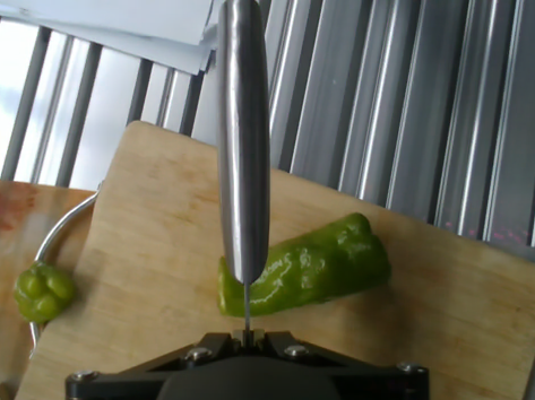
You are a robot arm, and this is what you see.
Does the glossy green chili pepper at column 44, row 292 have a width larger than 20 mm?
Yes.
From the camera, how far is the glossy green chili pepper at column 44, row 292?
33.2 cm from the camera.
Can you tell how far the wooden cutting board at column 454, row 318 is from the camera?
It's 36.6 cm away.
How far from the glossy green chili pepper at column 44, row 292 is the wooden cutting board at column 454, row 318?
Approximately 28.1 cm.
